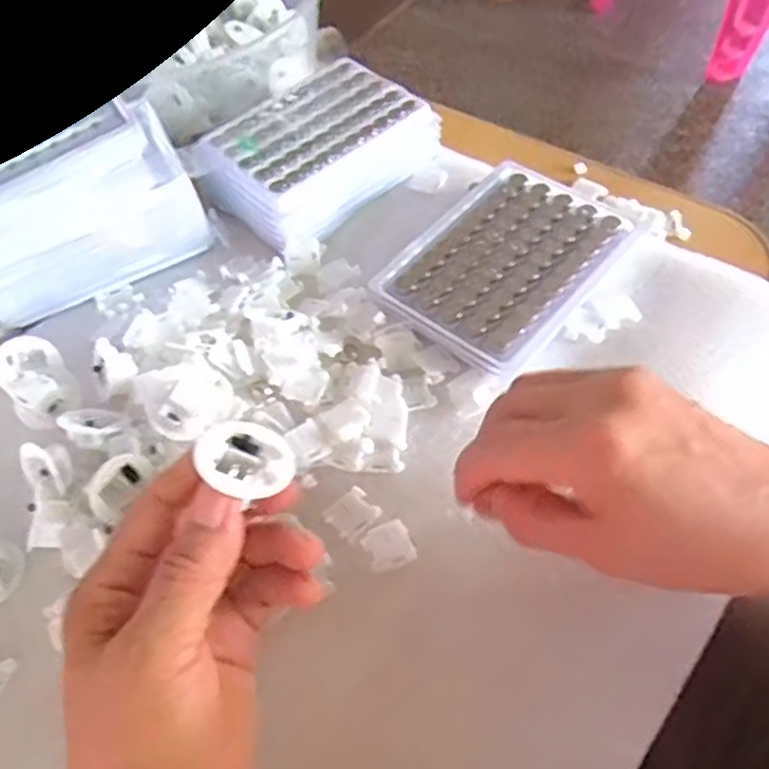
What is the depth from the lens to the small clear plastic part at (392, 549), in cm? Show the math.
Opposite edges: (364, 551), (408, 530)
Real span across the line of sight ~ 2.2 cm
Span in pixels = sqrt((408 - 364)**2 + (551 - 530)**2) = 49 px
Focal length ~ 720 px
Depth = focal length * real span / span in pixels = 720 * 2.2 / 49 = 32.3 cm
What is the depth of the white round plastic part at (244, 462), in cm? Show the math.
Opposite edges: (192, 461), (296, 461)
Real span across the line of sight ~ 3.6 cm
Span in pixels = 296 - 192 = 104 px
Depth = focal length * real span / span in pixels = 720 * 3.6 / 104 = 24.9 cm
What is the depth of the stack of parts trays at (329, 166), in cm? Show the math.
Opposite edges: (222, 209), (416, 95)
Real span across the line of sight ~ 14.1 cm
Span in pixels = sqrt((416 - 222)**2 + (209 - 95)**2) = 225 px
Depth = focal length * real span / span in pixels = 720 * 14.1 / 225 = 45.1 cm
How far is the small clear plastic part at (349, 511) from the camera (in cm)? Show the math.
Opposite edges: (328, 524), (364, 490)
Real span across the line of sight ~ 2.2 cm
Span in pixels = sqrt((364 - 328)**2 + (524 - 490)**2) = 50 px
Depth = focal length * real span / span in pixels = 720 * 2.2 / 50 = 31.7 cm
